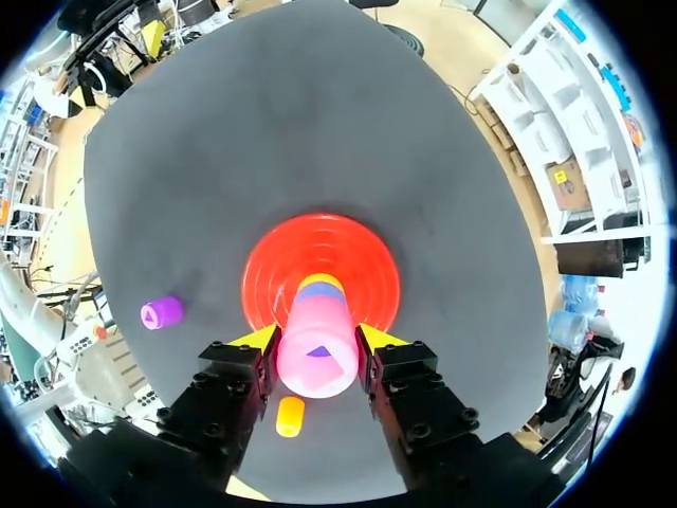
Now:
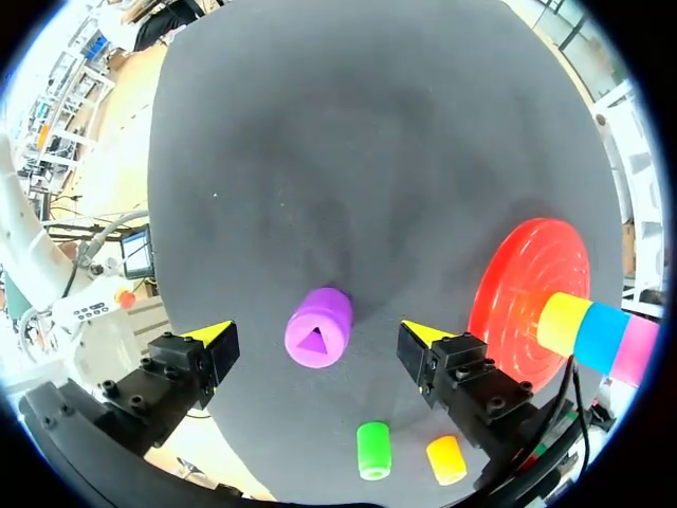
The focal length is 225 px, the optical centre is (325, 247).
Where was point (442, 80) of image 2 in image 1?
[212, 150]
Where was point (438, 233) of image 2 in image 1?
[209, 257]
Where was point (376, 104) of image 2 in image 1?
[175, 190]
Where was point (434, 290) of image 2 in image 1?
[215, 290]
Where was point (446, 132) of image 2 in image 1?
[209, 192]
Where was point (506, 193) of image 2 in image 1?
[252, 215]
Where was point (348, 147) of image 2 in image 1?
[165, 223]
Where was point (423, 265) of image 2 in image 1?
[205, 277]
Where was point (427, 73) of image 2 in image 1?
[203, 149]
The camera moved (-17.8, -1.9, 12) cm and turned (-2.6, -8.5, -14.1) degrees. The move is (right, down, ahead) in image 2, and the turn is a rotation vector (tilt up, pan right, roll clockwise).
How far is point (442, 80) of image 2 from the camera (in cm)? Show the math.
In image 1: (212, 150)
Lens distortion: too large to triangulate
Estimated depth ≈ 13.6 cm
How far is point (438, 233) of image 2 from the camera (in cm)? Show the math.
In image 1: (209, 257)
Lens distortion: too large to triangulate
Estimated depth ≈ 14.0 cm
